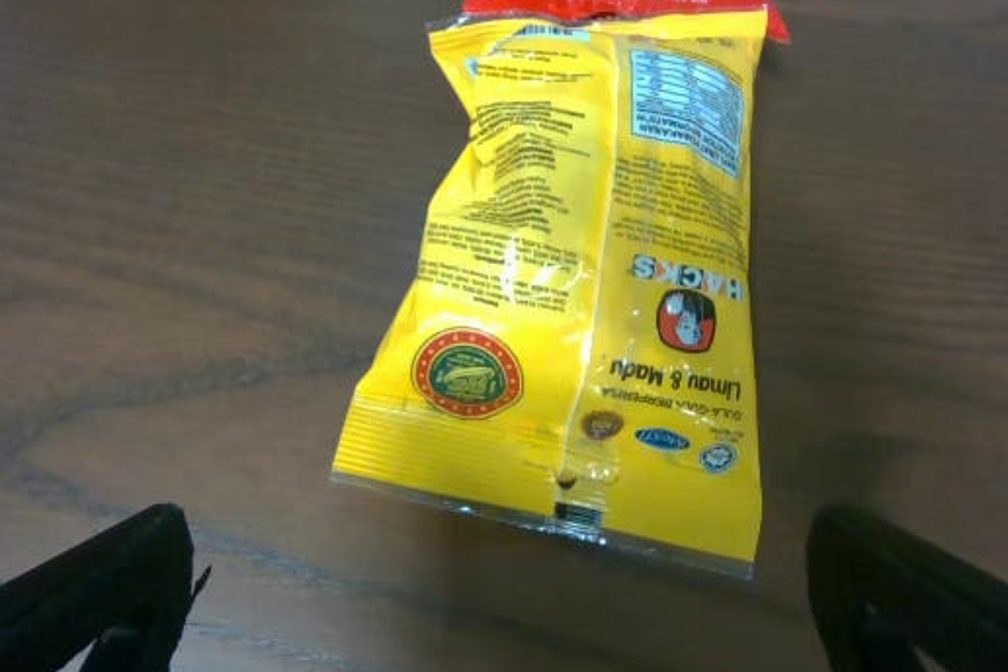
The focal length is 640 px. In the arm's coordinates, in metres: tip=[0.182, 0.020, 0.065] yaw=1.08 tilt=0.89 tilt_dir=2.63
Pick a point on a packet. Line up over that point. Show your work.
Packet: pixel (555, 405)
Spot straight below the gripper: (482, 589)
Offset right in the image ≈ 0.018 m
Offset up in the image ≈ 0.043 m
Image right, in the arm's axes = (cos(yaw), sin(yaw)) = (cos(1.08), sin(1.08)) = (0.471, 0.882)
Image up, in the arm's axes = (-sin(yaw), cos(yaw)) = (-0.882, 0.471)
Move = offset right × image right + offset up × image up = 0.018 × (0.471, 0.882) + 0.043 × (-0.882, 0.471) = (-0.029, 0.036) m
Target = tip + move = (0.182, 0.020) + (-0.029, 0.036) = (0.153, 0.056) m
Distance to move = √((-0.029)² + 0.036²) = 0.046 m
Lined up before moving (within 0.02 m)? 0.046 ≥ 0.02, so no
